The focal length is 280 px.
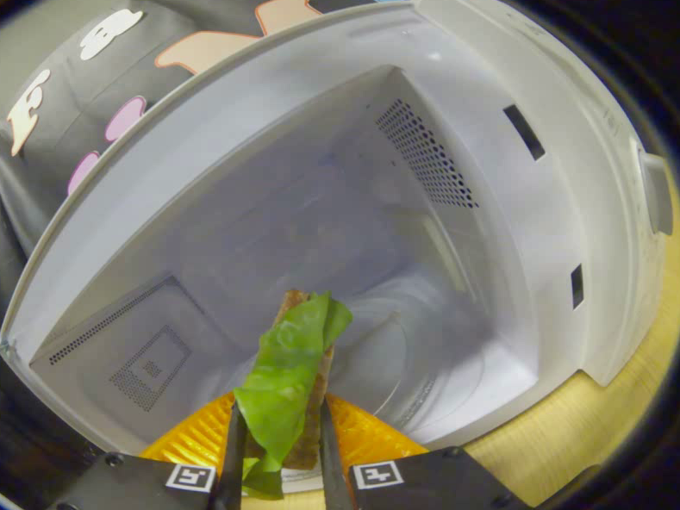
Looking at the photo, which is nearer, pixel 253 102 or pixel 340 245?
pixel 253 102

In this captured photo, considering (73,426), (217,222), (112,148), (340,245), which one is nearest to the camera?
(112,148)

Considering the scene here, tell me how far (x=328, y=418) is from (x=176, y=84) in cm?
58.2

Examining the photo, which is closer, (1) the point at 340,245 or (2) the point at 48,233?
(2) the point at 48,233

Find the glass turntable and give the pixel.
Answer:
(414, 364)

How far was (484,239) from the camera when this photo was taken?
112mm

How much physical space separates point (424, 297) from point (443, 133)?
198 millimetres

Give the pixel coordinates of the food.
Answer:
(290, 382)

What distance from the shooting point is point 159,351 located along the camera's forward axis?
9.71 inches

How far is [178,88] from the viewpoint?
0.063m

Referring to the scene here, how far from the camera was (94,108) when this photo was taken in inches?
13.35

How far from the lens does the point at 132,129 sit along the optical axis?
0.209 feet

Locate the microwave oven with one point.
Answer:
(501, 89)

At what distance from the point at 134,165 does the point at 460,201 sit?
12.8 cm

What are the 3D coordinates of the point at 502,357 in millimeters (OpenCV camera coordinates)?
(107, 68, 141)

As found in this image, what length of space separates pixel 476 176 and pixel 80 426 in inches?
11.03

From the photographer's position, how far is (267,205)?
1.064 feet

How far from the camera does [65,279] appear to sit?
0.076 meters

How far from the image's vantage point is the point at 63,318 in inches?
3.31

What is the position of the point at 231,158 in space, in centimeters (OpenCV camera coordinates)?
(-3.2, -3.5, 7.7)
